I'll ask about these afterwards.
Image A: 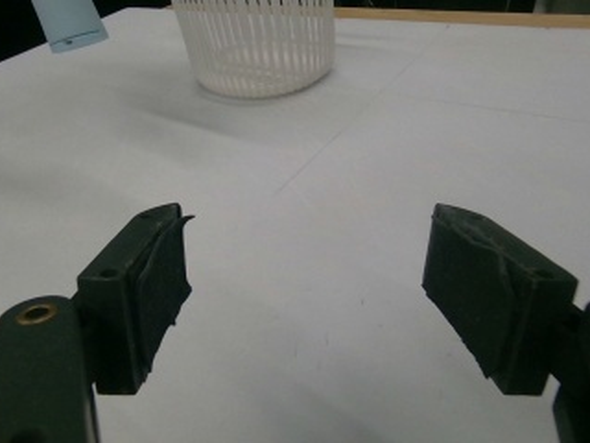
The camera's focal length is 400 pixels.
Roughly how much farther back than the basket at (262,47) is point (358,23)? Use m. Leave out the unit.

0.135

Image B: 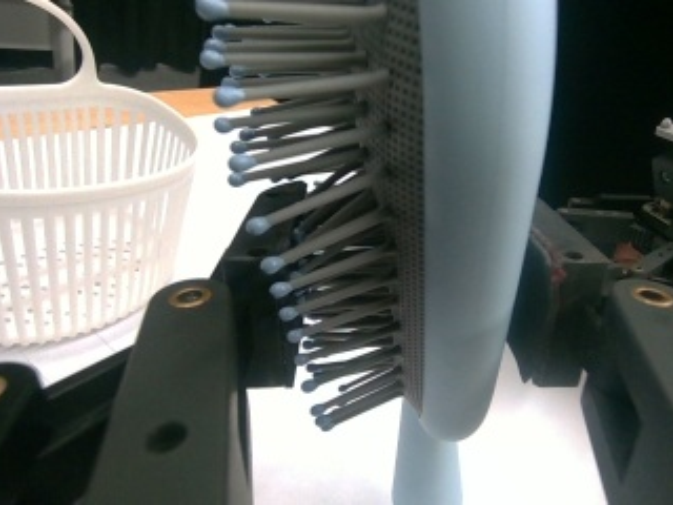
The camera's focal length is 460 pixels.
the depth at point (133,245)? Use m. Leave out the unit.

0.231

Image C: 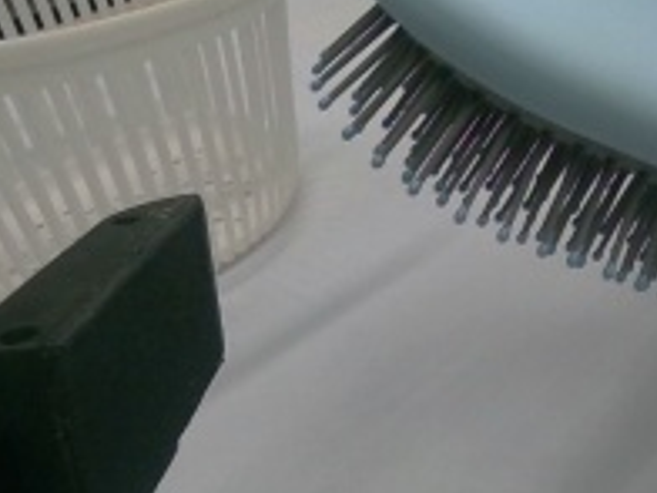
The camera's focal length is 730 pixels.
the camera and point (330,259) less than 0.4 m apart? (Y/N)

Y

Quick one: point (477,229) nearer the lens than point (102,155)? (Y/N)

N

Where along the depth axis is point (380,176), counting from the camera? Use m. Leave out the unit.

0.303

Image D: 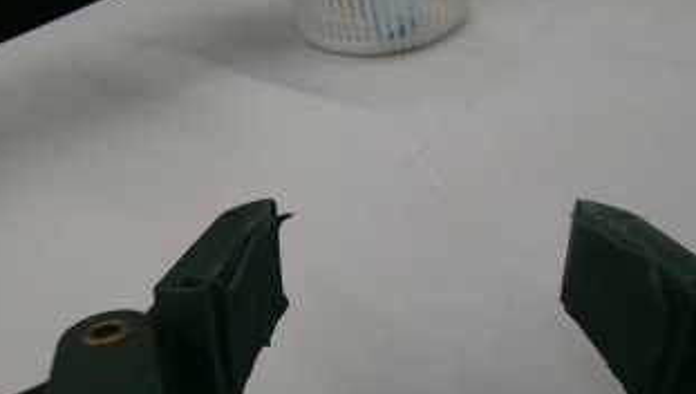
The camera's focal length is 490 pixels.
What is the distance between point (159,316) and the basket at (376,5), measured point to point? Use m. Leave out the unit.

0.257

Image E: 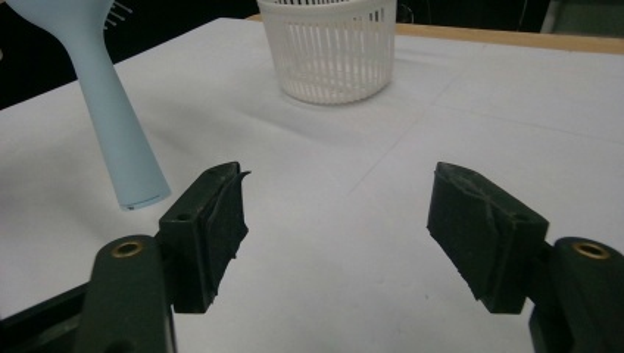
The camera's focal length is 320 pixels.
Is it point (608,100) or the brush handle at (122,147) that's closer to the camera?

brush handle at (122,147)

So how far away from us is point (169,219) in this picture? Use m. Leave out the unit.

0.068

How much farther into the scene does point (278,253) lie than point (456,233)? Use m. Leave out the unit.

0.104

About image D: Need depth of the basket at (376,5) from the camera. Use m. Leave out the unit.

0.288

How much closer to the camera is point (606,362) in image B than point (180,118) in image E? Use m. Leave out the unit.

0.268

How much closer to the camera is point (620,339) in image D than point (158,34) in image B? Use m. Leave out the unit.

1.627

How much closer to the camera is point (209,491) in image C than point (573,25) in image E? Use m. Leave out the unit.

1.071

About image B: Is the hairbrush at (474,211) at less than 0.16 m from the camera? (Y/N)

Y

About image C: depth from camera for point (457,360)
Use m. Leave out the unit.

0.221

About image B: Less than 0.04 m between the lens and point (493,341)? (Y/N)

N

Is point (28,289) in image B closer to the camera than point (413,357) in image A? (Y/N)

N

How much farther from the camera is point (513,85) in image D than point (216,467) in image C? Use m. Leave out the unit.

0.053

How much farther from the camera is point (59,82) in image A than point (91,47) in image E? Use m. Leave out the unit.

0.230

